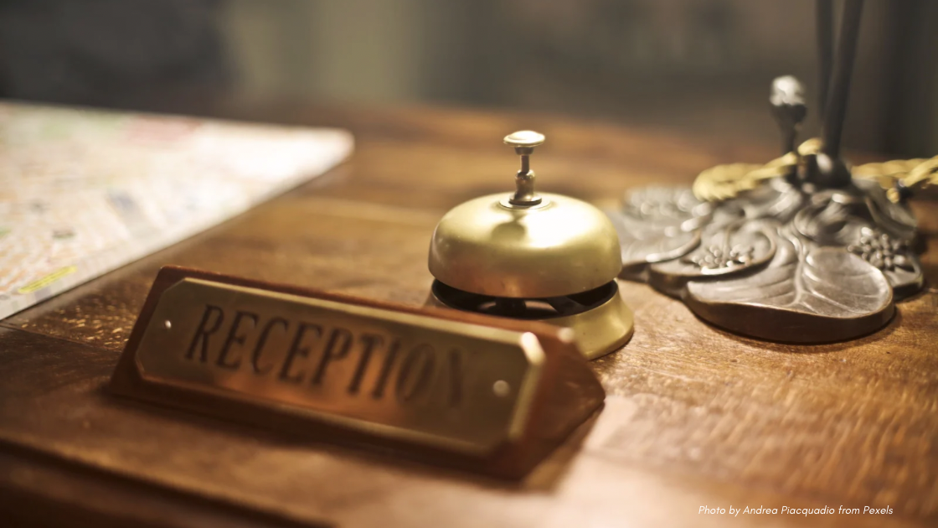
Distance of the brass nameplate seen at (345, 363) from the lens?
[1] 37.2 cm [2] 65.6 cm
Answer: 1
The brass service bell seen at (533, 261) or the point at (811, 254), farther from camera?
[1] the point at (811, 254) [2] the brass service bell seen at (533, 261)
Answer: 1
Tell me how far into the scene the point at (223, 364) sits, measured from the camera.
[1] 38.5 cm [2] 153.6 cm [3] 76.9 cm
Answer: 1
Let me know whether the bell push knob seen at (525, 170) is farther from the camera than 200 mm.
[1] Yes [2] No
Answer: 1
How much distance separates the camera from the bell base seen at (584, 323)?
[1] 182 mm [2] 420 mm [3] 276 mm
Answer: 2
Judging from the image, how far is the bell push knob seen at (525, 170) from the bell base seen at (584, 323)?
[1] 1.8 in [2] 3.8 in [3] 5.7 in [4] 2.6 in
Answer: 4
